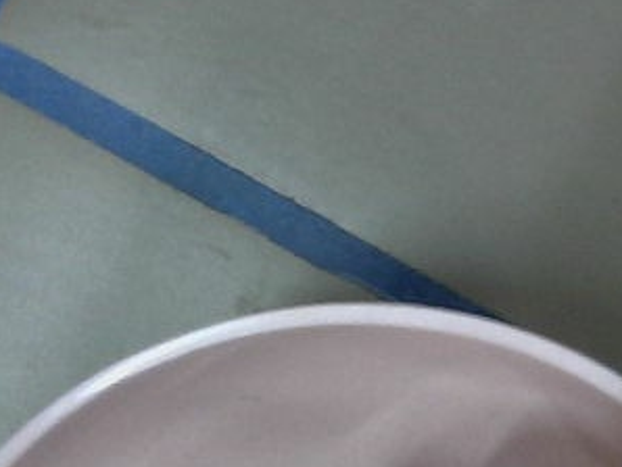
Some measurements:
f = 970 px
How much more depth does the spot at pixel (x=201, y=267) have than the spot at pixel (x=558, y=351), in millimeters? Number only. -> 79
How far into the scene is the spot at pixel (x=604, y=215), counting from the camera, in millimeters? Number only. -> 205
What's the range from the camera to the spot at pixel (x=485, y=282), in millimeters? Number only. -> 209
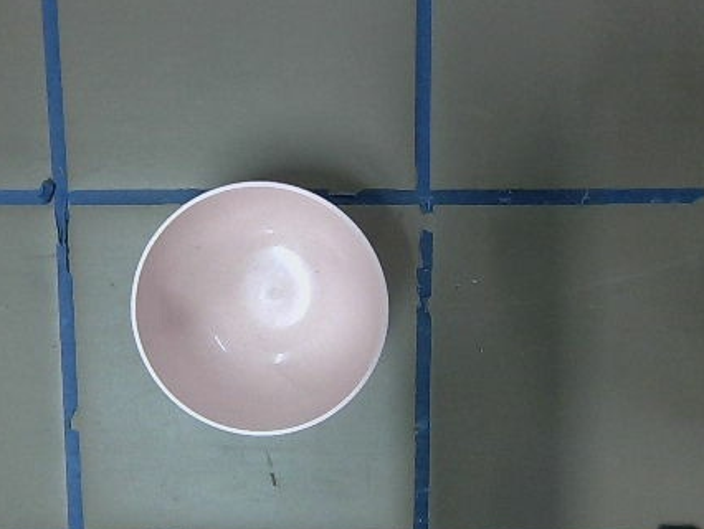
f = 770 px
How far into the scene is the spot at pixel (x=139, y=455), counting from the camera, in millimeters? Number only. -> 525
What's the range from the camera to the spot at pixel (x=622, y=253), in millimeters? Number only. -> 504
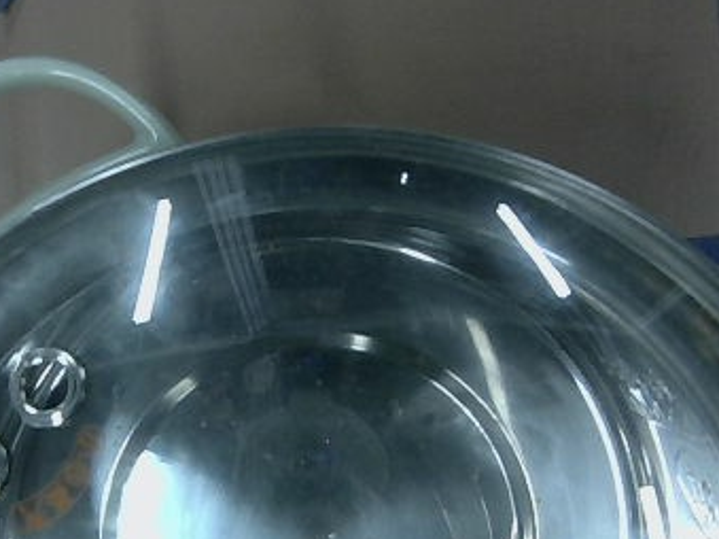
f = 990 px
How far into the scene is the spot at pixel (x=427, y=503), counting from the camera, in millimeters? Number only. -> 305
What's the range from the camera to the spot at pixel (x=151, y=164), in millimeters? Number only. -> 202
